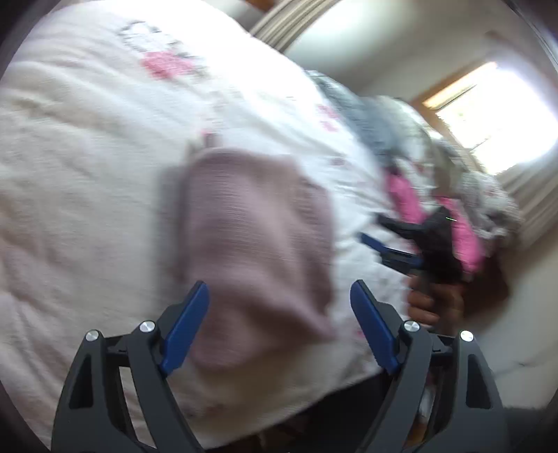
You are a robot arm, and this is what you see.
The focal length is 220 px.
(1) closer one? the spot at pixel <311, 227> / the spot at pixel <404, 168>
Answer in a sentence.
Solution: Of the spot at pixel <404, 168> and the spot at pixel <311, 227>, the one nearer the lens is the spot at pixel <311, 227>.
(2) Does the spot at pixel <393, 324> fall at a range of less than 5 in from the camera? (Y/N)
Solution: Y.
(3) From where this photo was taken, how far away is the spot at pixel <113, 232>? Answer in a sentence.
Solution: The spot at pixel <113, 232> appears at a camera distance of 5.5 in.
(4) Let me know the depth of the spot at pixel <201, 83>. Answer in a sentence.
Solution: From the lens, the spot at pixel <201, 83> is about 11.9 in away.
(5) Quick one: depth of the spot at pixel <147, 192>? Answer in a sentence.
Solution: From the viewpoint of this photo, the spot at pixel <147, 192> is 6.7 in away.
